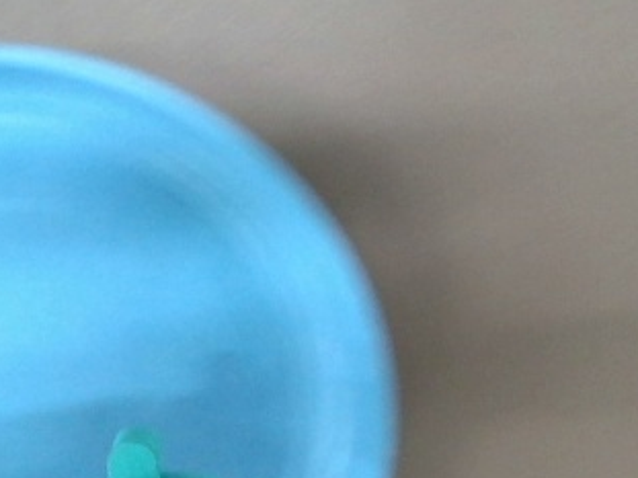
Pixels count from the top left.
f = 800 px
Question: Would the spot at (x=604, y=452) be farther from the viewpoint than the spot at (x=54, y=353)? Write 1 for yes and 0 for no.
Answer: 1

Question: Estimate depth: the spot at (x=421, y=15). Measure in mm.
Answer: 213 millimeters.

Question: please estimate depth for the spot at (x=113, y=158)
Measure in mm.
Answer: 196 millimeters.

